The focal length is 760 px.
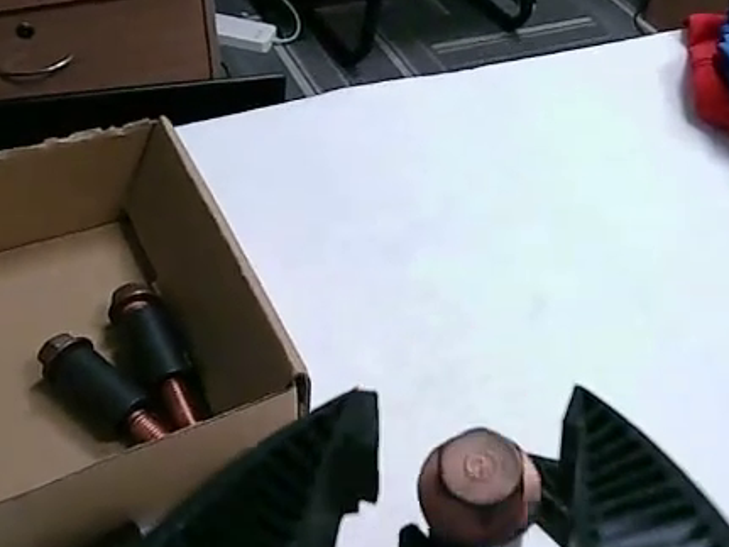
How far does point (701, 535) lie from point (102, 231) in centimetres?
34.5

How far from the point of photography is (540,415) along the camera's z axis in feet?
1.04

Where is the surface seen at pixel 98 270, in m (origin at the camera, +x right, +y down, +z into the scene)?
(-0.124, -0.002, 0.369)

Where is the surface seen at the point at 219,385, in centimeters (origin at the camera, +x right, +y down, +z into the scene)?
(-6.0, 4.6, 31.9)

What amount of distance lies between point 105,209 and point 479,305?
187 mm

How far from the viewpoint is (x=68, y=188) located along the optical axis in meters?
0.37

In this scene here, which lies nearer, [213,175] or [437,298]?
[437,298]

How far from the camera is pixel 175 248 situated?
35.4cm

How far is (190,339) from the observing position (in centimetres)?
34.0

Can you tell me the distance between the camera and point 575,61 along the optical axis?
1.686 feet

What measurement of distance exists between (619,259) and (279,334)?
19.3cm

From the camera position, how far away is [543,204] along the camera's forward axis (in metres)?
0.41

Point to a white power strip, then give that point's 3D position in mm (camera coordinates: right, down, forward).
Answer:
(249, 29), at (-305, -651, 2083)

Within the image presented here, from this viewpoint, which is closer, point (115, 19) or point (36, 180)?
point (36, 180)

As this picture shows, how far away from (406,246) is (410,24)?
1917 mm

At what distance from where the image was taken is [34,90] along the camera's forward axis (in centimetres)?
131.0

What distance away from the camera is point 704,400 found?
324 millimetres

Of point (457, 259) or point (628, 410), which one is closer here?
point (628, 410)
